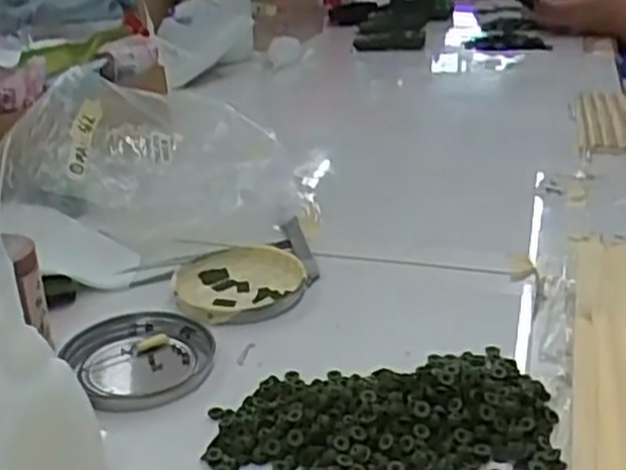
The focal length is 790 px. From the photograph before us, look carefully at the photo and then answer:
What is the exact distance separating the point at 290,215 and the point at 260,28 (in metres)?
0.650

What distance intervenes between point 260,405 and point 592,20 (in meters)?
1.037

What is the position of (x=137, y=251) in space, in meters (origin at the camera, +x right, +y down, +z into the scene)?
(-0.117, 0.011, 0.525)

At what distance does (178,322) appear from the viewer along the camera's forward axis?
440 mm

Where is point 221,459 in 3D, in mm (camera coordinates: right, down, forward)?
(-39, 96, 336)

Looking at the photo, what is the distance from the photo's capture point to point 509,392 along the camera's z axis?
1.174 feet

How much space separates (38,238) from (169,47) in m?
0.486

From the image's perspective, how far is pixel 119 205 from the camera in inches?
20.54

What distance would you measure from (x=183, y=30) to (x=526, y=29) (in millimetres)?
521

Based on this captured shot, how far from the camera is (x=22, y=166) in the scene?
509mm

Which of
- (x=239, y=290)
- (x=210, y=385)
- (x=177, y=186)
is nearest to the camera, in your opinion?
(x=210, y=385)

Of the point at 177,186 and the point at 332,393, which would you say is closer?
the point at 332,393

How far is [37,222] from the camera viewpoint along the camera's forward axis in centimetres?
52.8

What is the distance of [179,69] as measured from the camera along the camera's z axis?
99.6 cm

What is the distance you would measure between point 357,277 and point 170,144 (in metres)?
0.177

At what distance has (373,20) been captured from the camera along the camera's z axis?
132.5cm

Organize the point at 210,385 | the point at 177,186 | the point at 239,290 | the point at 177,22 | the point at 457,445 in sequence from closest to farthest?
the point at 457,445, the point at 210,385, the point at 239,290, the point at 177,186, the point at 177,22

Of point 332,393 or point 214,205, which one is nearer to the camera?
point 332,393

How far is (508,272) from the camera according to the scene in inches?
19.42

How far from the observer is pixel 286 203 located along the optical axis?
0.570 m

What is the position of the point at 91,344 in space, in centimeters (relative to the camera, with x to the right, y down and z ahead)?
(-12.1, 6.0, 42.7)

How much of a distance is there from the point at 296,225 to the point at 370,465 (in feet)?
0.826

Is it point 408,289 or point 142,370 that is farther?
point 408,289
